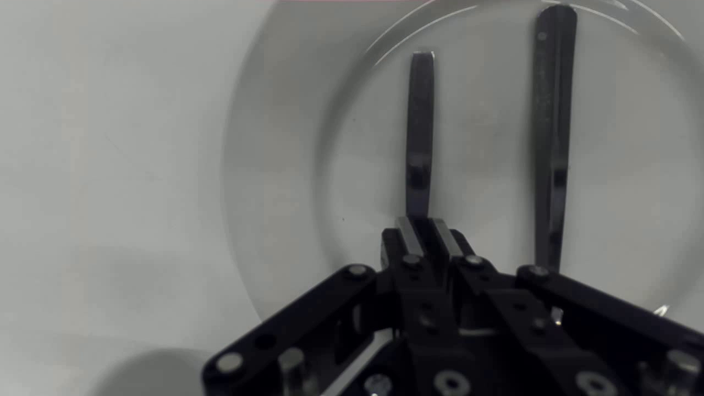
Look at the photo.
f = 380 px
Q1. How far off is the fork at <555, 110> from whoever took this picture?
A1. 166 millimetres

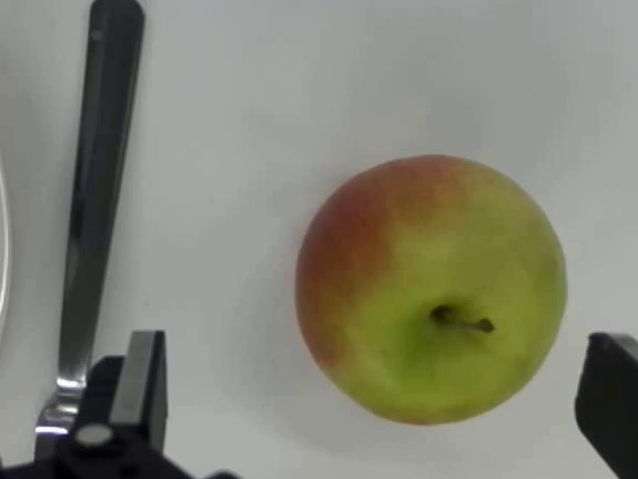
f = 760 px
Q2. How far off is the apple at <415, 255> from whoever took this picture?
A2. 178 millimetres

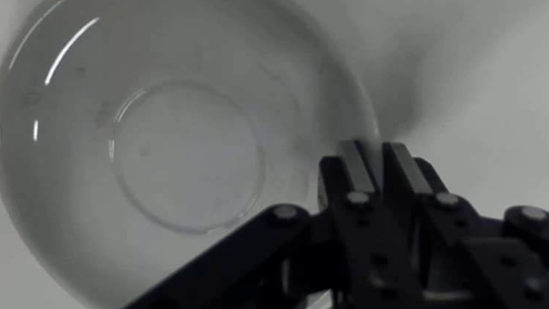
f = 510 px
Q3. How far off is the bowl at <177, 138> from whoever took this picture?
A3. 197 millimetres

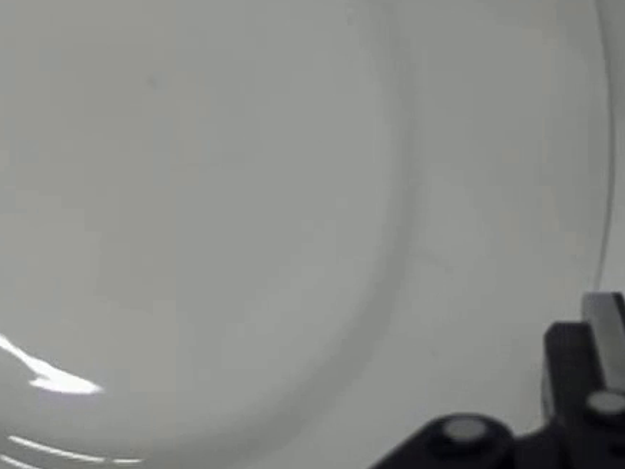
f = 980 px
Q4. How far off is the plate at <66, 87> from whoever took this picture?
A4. 236 millimetres

